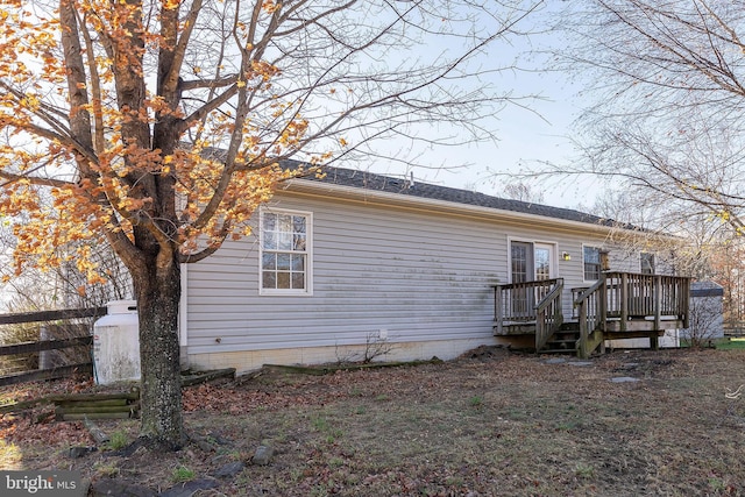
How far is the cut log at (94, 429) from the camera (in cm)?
483.2
